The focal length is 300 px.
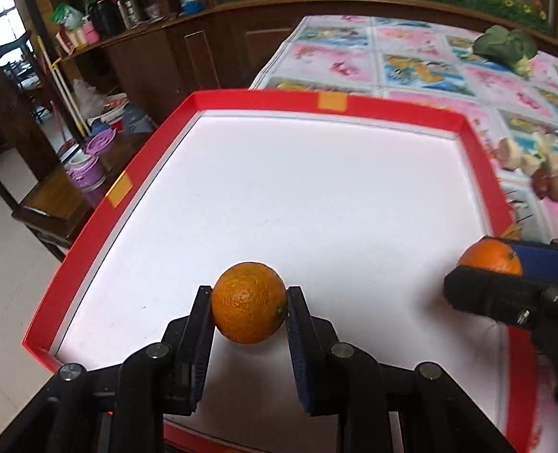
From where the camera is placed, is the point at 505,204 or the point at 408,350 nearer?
the point at 408,350

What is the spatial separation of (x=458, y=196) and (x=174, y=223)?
205 millimetres

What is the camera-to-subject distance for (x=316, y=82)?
0.324 meters

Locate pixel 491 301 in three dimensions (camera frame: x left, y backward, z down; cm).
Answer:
(-7.7, -8.3, 2.7)

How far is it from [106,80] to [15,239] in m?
1.217

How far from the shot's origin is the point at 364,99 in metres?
0.232

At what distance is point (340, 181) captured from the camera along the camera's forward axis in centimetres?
20.5

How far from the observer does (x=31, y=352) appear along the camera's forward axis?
104 mm

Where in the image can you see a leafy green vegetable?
[503, 44]

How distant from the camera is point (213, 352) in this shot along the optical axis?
135 millimetres

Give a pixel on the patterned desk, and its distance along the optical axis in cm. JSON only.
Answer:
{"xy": [421, 51], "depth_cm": 40.2}

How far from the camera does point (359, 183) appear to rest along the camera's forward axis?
20.2 cm

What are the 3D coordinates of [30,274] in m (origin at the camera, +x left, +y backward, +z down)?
(1.276, -1.126, 0.267)

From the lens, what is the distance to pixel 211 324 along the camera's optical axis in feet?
0.335

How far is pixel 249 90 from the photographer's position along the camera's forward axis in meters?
0.251

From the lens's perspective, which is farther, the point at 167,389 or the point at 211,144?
the point at 211,144

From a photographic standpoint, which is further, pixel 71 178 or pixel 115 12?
pixel 115 12

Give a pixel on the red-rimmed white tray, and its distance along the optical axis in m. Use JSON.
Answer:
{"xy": [330, 101], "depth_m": 0.241}

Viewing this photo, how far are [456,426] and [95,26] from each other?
5.835 ft

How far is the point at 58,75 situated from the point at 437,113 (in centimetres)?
204.6
